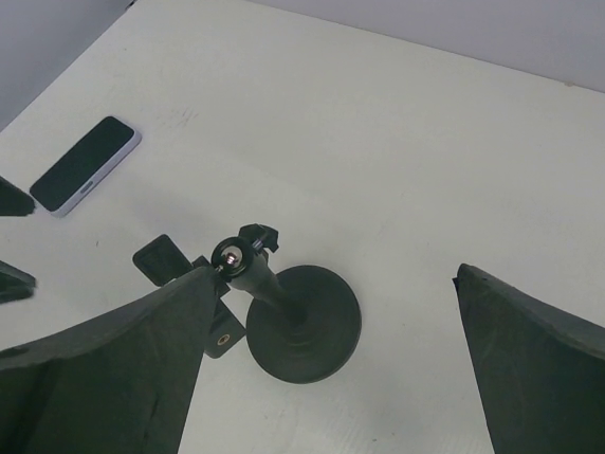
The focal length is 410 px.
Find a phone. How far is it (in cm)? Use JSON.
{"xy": [92, 158], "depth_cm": 53.6}
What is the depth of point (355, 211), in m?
0.449
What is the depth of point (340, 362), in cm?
37.3
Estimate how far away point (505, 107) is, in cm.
47.7
